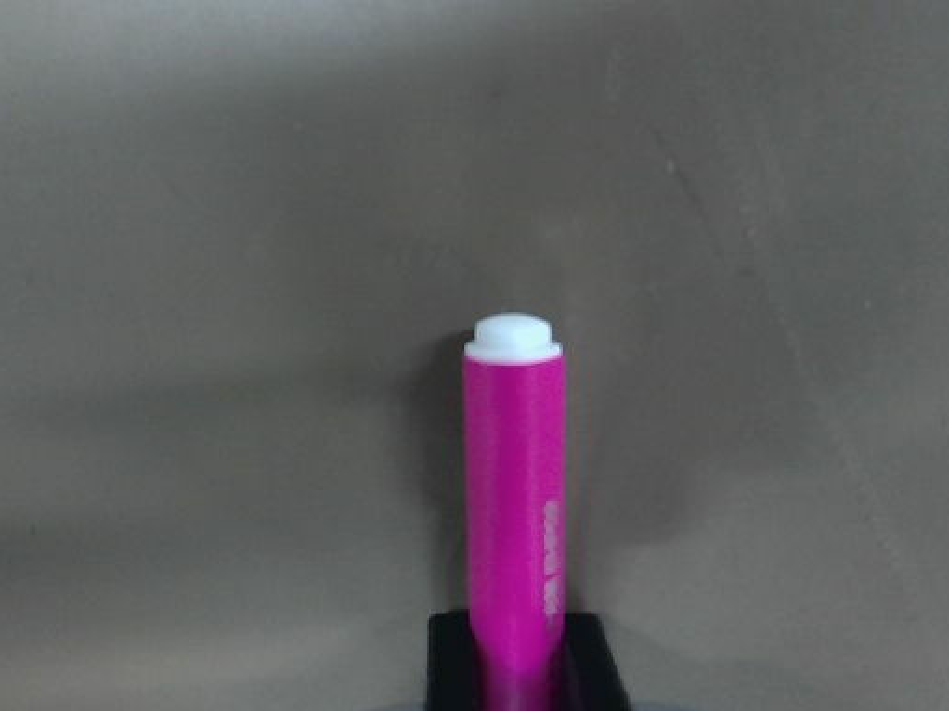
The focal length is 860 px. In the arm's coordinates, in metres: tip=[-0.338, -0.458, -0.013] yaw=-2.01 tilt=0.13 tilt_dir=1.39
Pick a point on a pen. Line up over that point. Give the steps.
Pen: pixel (513, 364)
Spot straight below the gripper: (513, 668)
Gap right in the picture: about 0.002 m
Gap up in the picture: about 0.059 m
Picture right, in the arm's axes = (cos(yaw), sin(yaw)) = (cos(-2.01), sin(-2.01)) = (-0.425, -0.905)
Picture up, in the arm's axes = (-sin(yaw), cos(yaw)) = (0.905, -0.425)
Move = gap right * picture right + gap up * picture up = 0.002 * (-0.425, -0.905) + 0.059 * (0.905, -0.425) = (0.053, -0.027) m
Target = tip + move = (-0.338, -0.458) + (0.053, -0.027) = (-0.285, -0.485) m
Distance to move = sqrt(0.053^2 + (-0.027)^2) = 0.059 m
Lined up before moving (within 0.02 m)? 0.059 >= 0.02, so no
